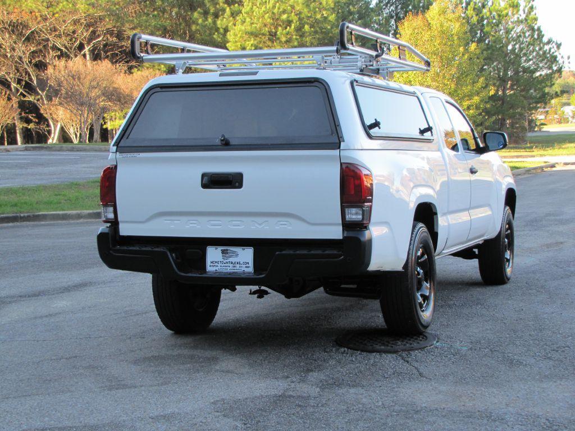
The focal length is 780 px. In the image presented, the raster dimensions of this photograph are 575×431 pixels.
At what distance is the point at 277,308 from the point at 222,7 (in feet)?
167

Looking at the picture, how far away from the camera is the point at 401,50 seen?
7336 millimetres

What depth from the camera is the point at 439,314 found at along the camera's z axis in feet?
22.5

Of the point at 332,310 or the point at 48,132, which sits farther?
the point at 48,132

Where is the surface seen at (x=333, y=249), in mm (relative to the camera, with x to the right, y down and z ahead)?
(305, 224, 5164)

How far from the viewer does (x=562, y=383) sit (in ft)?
15.7

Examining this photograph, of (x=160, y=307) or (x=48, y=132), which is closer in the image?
(x=160, y=307)

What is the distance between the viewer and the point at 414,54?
7.24m

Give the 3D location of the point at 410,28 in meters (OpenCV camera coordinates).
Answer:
(5.40, -8.21, 34.38)

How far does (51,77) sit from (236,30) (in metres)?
11.7

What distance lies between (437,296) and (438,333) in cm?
168

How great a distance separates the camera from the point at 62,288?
27.7 feet

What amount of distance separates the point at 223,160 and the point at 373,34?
1.59 m

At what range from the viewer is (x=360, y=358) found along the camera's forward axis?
542 cm

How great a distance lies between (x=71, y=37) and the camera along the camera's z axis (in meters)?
47.9

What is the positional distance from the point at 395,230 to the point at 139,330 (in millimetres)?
2396

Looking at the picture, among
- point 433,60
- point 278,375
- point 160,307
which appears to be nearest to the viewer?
point 278,375

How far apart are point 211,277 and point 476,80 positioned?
30.9m

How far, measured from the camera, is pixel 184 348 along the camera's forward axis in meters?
5.86

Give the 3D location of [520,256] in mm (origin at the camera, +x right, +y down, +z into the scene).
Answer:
(3004, 524, 10094)

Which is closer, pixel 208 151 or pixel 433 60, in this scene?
pixel 208 151

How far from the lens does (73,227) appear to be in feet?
46.0

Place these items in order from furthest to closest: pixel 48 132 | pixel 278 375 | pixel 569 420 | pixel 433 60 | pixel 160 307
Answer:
1. pixel 48 132
2. pixel 433 60
3. pixel 160 307
4. pixel 278 375
5. pixel 569 420
